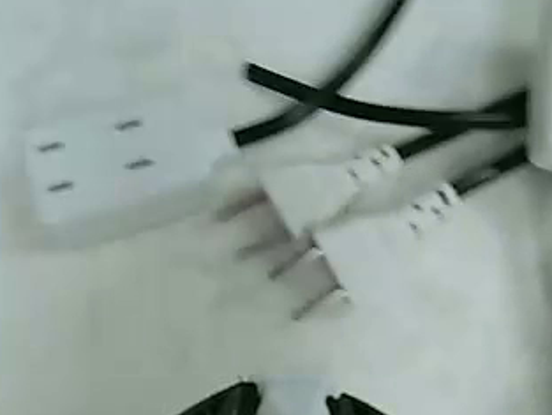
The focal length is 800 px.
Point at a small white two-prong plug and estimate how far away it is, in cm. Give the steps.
Pixel: (360, 251)
Edge pixels: (357, 215), (387, 302)
Span in pixels = √((387 − 357)² + (302 − 215)²) = 92 px
Physical span ≈ 2.6 cm
Depth = focal length × physical span / span in pixels = 800 × 2.6 / 92 = 22.6 cm
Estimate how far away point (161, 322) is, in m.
0.22
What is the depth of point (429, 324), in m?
0.22
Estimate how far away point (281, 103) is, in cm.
24.2
